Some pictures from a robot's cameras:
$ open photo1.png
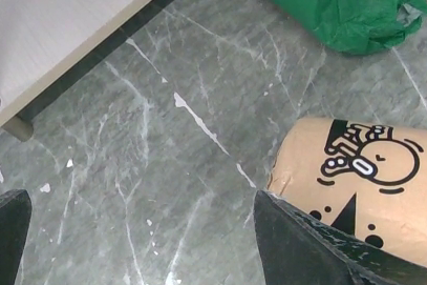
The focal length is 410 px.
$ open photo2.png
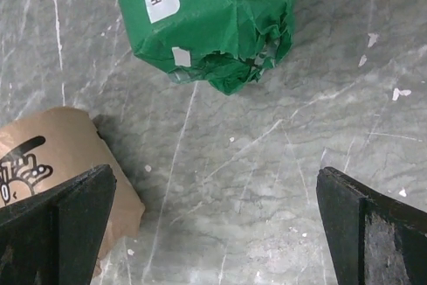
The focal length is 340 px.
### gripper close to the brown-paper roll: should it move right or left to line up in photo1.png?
right

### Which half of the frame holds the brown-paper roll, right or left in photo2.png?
left

